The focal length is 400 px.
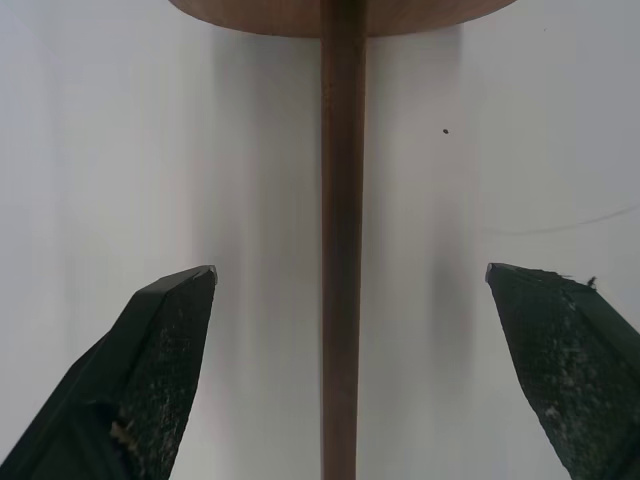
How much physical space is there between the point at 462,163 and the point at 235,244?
0.286ft

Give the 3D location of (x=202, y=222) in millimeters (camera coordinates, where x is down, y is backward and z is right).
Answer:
(-7, -152, -45)

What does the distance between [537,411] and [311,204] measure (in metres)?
0.093

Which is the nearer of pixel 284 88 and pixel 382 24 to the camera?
pixel 382 24

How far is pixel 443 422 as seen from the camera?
14.2 cm

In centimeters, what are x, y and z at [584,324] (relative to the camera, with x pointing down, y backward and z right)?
(1.4, -6.6, 4.5)

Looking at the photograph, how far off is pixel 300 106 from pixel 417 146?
43 millimetres

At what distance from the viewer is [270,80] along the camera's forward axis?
140mm

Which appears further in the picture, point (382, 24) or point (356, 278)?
point (356, 278)

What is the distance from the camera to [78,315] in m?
0.166

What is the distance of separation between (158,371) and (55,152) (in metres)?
0.132

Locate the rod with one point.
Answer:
[342, 250]

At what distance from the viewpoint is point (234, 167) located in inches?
5.79

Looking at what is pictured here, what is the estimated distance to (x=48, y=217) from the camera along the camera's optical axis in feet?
0.530

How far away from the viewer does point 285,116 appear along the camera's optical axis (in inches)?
5.55

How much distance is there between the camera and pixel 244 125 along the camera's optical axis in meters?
0.144

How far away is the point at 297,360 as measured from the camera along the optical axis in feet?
0.495
